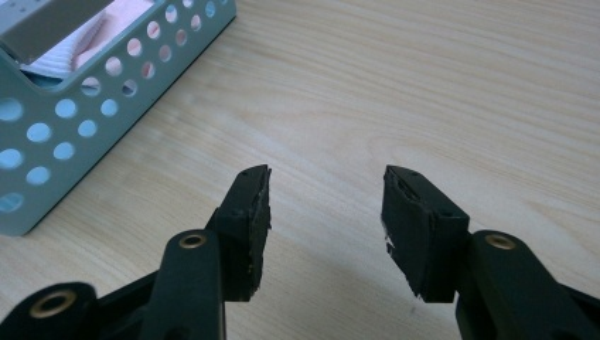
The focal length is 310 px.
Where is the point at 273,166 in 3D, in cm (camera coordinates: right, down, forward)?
(-1.4, -0.2, 16.5)

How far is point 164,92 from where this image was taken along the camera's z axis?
193 mm

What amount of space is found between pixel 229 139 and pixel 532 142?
16.6 cm

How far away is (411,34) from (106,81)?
18.8 centimetres

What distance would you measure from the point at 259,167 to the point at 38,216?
12.7 cm

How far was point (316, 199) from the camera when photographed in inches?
6.10

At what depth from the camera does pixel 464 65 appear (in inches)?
7.66

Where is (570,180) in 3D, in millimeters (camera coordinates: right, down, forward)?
(137, 6, 154)

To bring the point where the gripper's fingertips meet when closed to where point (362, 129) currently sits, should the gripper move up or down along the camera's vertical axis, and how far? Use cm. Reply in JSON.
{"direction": "up", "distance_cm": 2.9}

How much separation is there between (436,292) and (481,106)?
0.472 feet

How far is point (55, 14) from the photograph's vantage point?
10.8 centimetres

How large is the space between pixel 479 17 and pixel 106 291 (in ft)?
0.918

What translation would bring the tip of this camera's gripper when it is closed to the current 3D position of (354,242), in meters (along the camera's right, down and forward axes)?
(0.017, 0.028, 0.031)

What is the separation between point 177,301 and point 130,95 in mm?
149

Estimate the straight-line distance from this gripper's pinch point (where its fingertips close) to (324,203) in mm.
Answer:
43

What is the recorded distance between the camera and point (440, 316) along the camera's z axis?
5.00 inches

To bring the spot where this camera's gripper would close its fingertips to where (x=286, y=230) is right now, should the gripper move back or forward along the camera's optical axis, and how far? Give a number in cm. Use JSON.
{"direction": "forward", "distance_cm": 3.5}

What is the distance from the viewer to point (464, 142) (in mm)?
167

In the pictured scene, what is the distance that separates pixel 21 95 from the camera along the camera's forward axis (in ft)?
0.393

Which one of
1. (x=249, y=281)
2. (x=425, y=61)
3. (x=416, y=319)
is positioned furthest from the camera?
(x=425, y=61)

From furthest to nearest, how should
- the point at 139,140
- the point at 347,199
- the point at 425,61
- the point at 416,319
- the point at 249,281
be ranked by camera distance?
the point at 425,61, the point at 139,140, the point at 347,199, the point at 416,319, the point at 249,281

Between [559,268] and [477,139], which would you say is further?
[477,139]

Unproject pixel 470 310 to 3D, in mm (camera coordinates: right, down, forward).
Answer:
(36, 30, 64)

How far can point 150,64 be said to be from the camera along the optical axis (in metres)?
0.171

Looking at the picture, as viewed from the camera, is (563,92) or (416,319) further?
(563,92)

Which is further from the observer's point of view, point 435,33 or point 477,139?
point 435,33

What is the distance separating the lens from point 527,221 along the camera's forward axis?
14.5cm
